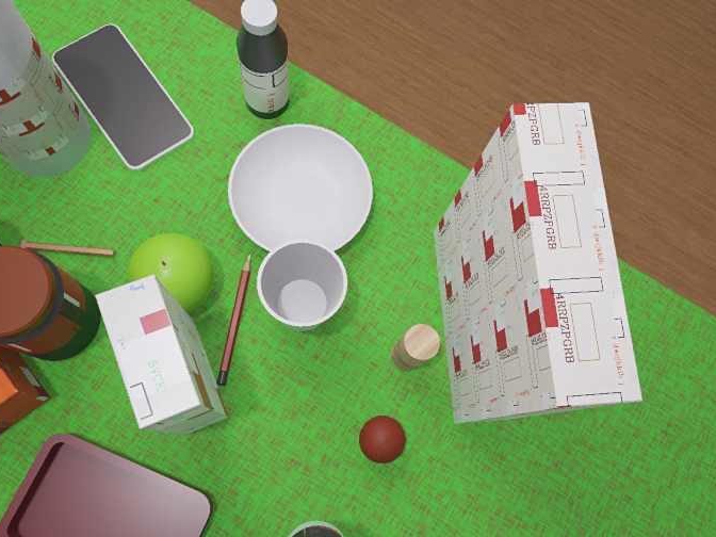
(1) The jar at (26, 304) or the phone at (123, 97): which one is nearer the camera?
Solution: The jar.
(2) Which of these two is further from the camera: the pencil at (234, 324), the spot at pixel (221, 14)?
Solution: The spot at pixel (221, 14).
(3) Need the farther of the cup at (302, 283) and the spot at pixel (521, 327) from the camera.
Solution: The cup at (302, 283).
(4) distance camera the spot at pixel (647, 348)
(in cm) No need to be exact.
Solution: 67 cm.
